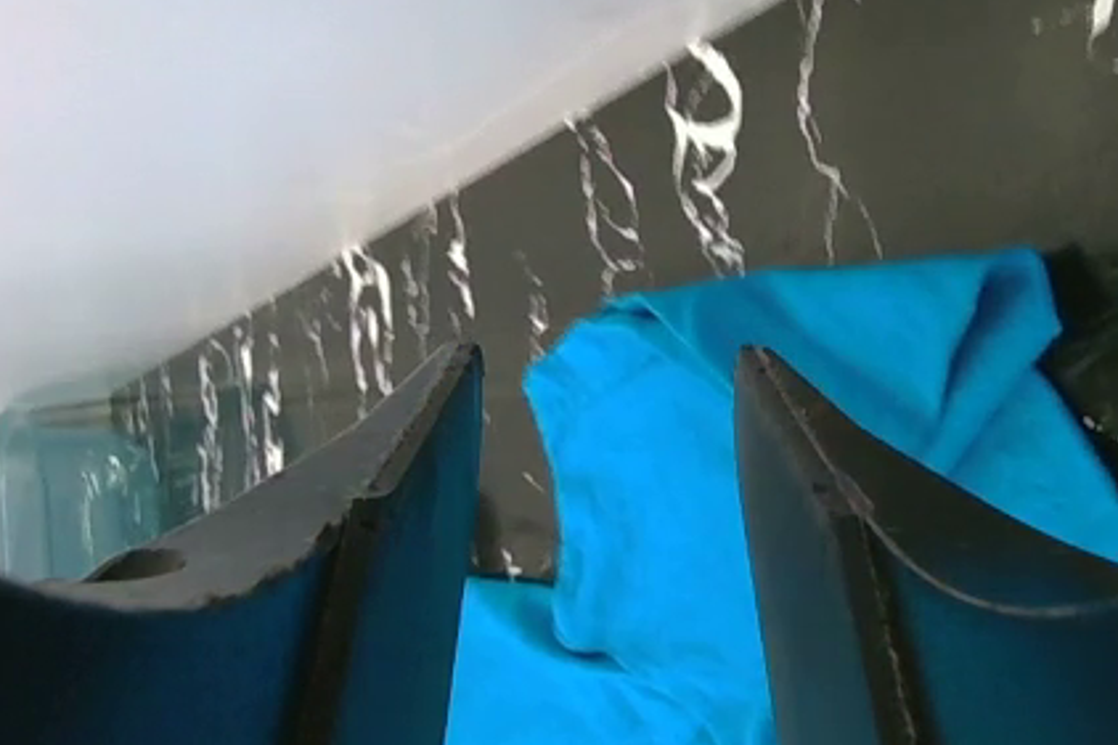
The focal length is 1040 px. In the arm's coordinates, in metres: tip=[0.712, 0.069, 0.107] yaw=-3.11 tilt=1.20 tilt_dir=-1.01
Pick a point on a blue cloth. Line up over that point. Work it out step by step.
Blue cloth: at (610, 722)
Spot straight below the gripper: (914, 346)
Error right in the image ~ -0.117 m
Error up in the image ~ -0.108 m
Image right, in the arm's axes = (cos(yaw), sin(yaw)) = (cos(-3.11), sin(-3.11)) = (-1.000, -0.032)
Image up, in the arm's axes = (-sin(yaw), cos(yaw)) = (0.032, -1.000)
Move = error right * image right + error up * image up = -0.117 * (-1.000, -0.032) + (-0.108) * (0.032, -1.000) = (0.114, 0.112) m
Goal = tip + move = (0.712, 0.069) + (0.114, 0.112) = (0.826, 0.181) m
Distance to move = sqrt(0.114**2 + 0.112**2) = 0.160 m
Lined up before moving (within 0.02 m)? 0.160 >= 0.02, so no
